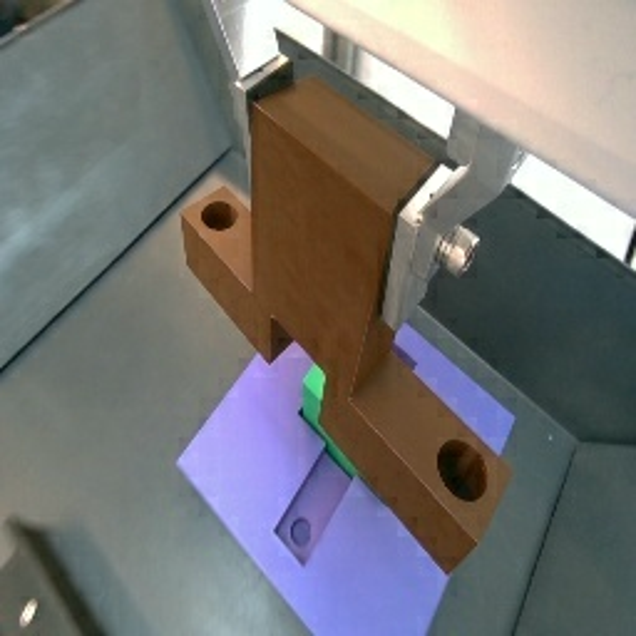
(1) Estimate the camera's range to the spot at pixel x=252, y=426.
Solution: about 36.6 centimeters
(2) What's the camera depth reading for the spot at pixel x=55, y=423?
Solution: about 41.6 centimeters
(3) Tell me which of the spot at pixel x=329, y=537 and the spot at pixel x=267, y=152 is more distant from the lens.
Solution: the spot at pixel x=329, y=537
